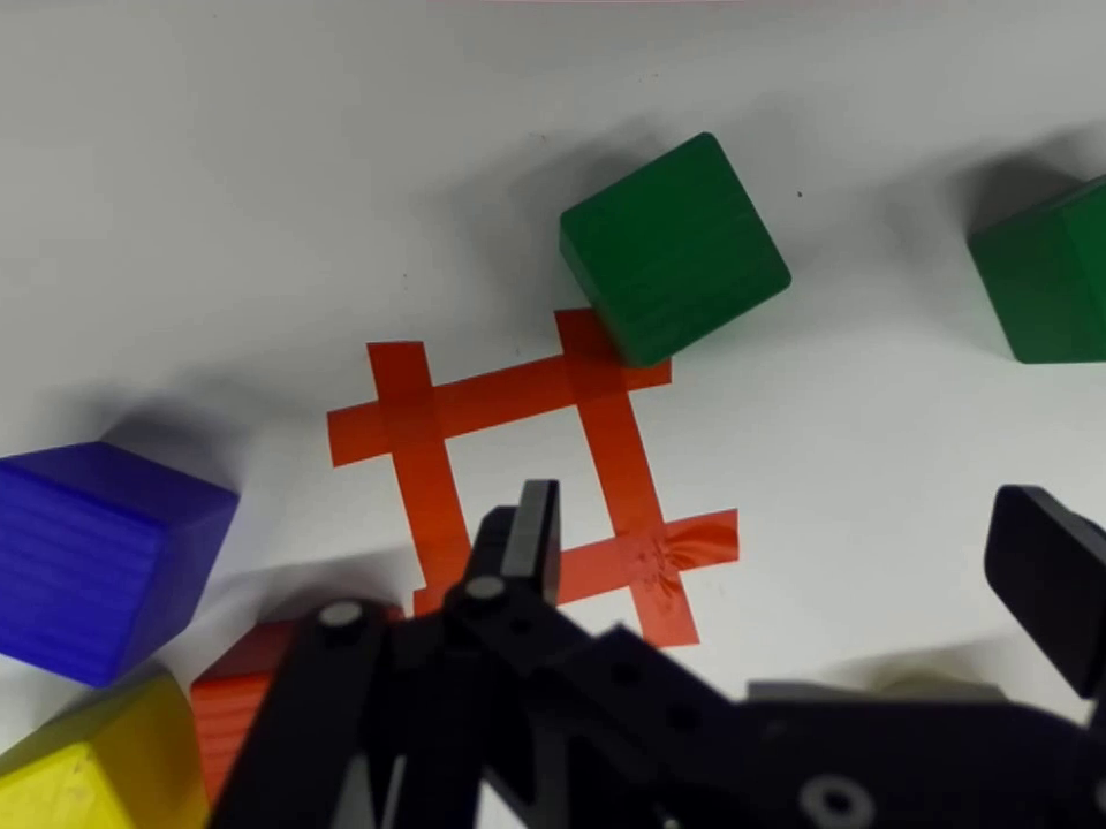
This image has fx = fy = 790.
To protect a centred gripper from the yellow cube at pixel (x=99, y=773), on which side should a bumper pad go, right or left?
left
Would taping a card over the right half of the image leave the yellow cube at pixel (x=99, y=773) mostly uncovered?
yes
Which direction should a lid resting on the green cube at pixel (x=672, y=257) be shifted in the image to cover the blue cube at pixel (x=89, y=542) instead, right or left?
left
Which way should the gripper drift, right or left, to bump into the blue cube at pixel (x=89, y=542)?
left
